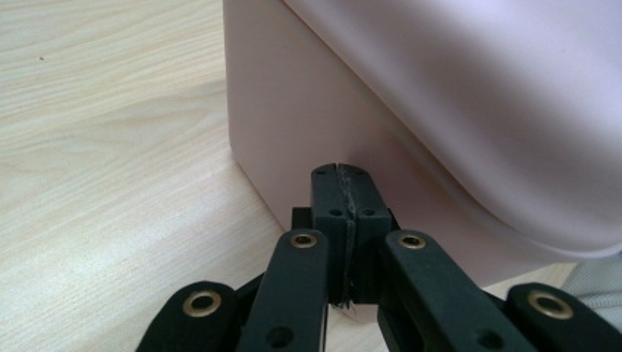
For the point at (279, 33) versus the pink side wall near (294, 110), the deeper object is the pink side wall near (294, 110).
The point at (258, 165) sits 18.3 centimetres from the camera.
The camera sees the point at (260, 99) at a depth of 14.6 centimetres.
